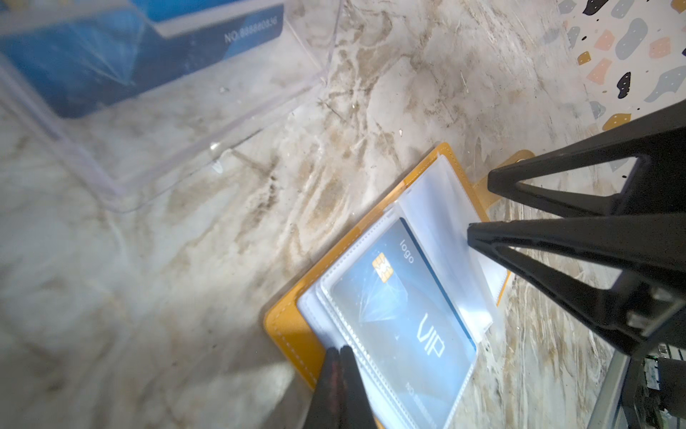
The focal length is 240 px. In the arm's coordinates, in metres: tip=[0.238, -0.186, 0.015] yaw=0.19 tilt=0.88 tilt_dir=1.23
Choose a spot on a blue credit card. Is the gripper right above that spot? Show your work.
Blue credit card: pixel (389, 298)
Where the gripper would land: (326, 361)
Offset right in the image ≈ 0.026 m
Offset up in the image ≈ 0.023 m
Image right, in the arm's axes = (cos(yaw), sin(yaw)) = (cos(0.19), sin(0.19)) = (0.982, 0.189)
Image up, in the arm's axes = (-sin(yaw), cos(yaw)) = (-0.189, 0.982)
Move = offset right × image right + offset up × image up = 0.026 × (0.982, 0.189) + 0.023 × (-0.189, 0.982) = (0.021, 0.027) m
Goal = tip + move = (0.238, -0.186) + (0.021, 0.027) = (0.259, -0.159) m
Distance to move = √(0.021² + 0.027²) = 0.034 m
Lined up (within 0.02 m)? 0.034 ≥ 0.02, so no
